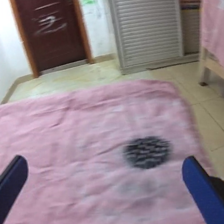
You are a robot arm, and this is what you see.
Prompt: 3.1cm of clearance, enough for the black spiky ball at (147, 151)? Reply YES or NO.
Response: NO.

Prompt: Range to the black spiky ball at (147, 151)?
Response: 20.7cm.

